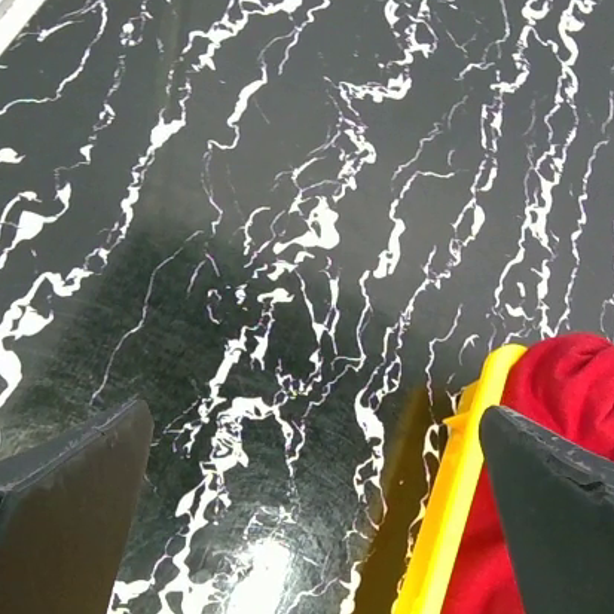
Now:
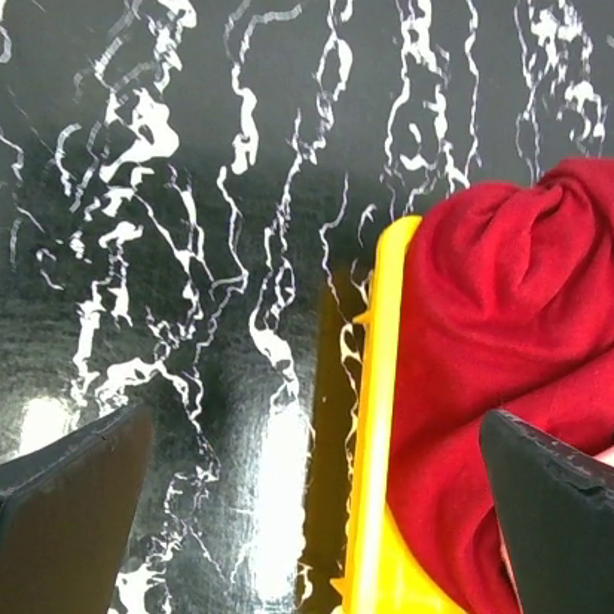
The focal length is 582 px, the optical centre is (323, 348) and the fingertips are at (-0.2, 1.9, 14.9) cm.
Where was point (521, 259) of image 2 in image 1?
[607, 399]
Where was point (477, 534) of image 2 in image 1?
out of view
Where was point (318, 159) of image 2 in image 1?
[441, 286]
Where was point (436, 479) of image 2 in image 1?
[490, 579]
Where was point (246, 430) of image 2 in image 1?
[329, 487]
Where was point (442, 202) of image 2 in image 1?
[543, 341]
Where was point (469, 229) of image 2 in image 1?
[569, 364]
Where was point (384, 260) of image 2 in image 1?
[489, 373]
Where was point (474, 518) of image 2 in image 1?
out of view
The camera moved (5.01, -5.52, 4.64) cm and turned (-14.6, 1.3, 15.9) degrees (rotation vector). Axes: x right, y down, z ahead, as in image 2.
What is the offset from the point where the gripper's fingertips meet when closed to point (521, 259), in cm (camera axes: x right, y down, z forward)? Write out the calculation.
In image 1: (607, 399)
Lens distortion: small
With the camera's turn undone = (607, 399) rotated by (14.6, -1.3, -15.9) degrees = (581, 172)
Disparity in y = 172 - 259 = -87 px
Pixels from centre = 172 - 348 = -176 px
Depth = (focal length * move down - pixels from centre * move ahead) / disparity = (582 * (-5.52) - (-176) * 4.64) / (-87) = (-3212.64 - (-816.64)) / (-87) = -2396 / (-87) = 27.5 cm
Right of the camera = (x - centre x) * depth / focal length = (521 - 323) * 27.5 / 582 = 9.4 cm
Down from the camera = (y - centre y) * depth / focal length = (259 - 348) * 27.5 / 582 = -4.2 cm
From the fingertips = (right, down, depth) - fingertips = (9.4, -4.2, 27.5) - (-0.2, 1.9, 14.9) = (9.6, -6.1, 12.6) cm
If I closed now, would that point be between the fingertips? no
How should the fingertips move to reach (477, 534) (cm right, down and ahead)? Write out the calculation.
In image 1: out of view, so can't triangulate
Depth by eye ≈ 31.0 cm
Right of the camera = (x - centre x) * depth / focal length = (477 - 323) * 31.0 / 582 = 8.2 cm
Down from the camera = (y - centre y) * depth / focal length = (534 - 348) * 31.0 / 582 = 9.9 cm
From the fingertips = (right, down, depth) - fingertips = (8.2, 9.9, 31.0) - (-0.2, 1.9, 14.9) = (8.4, 8.0, 16.1) cm
If I closed now, would that point be between the fingertips? no
